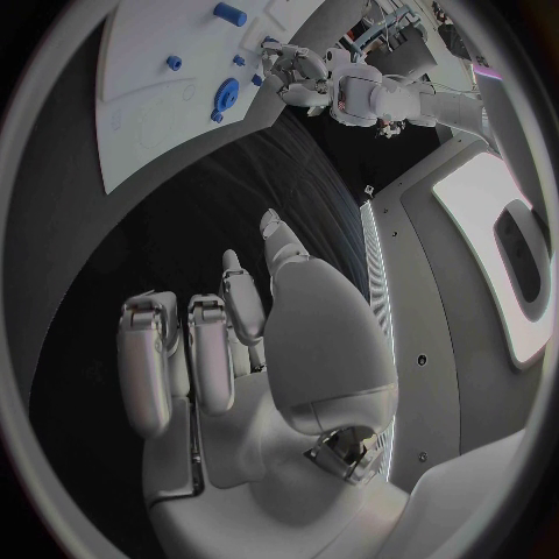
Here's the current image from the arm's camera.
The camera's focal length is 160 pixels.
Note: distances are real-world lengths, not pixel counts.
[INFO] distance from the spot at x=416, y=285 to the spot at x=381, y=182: 2.33 m
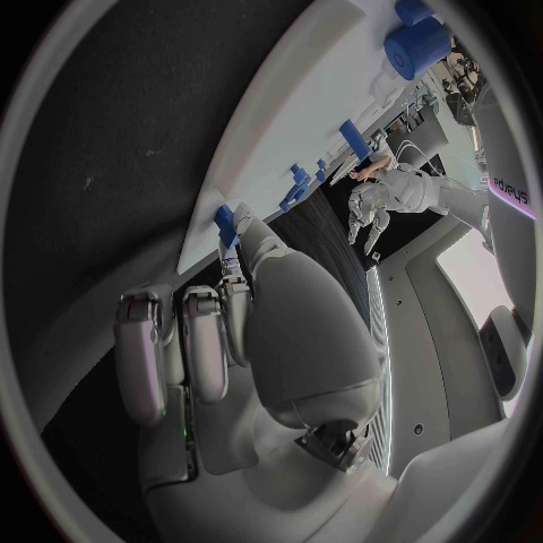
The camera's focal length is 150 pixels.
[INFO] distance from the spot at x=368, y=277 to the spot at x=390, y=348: 1.75 m
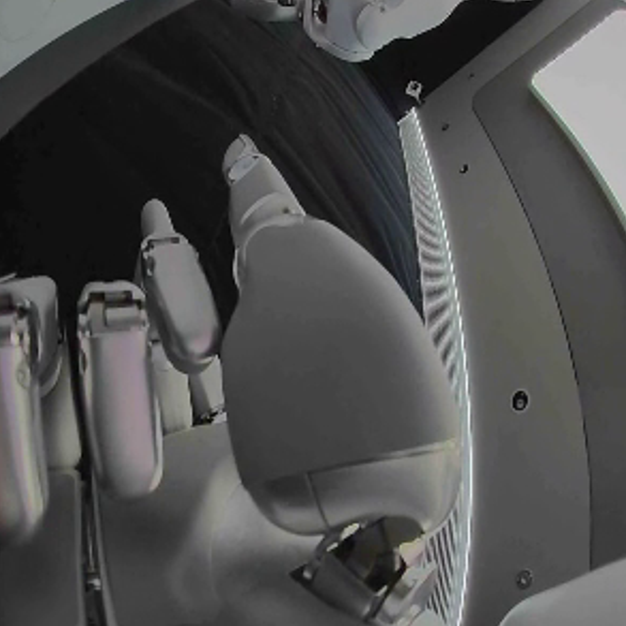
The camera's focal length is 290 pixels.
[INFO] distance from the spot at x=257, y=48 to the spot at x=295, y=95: 0.28 m
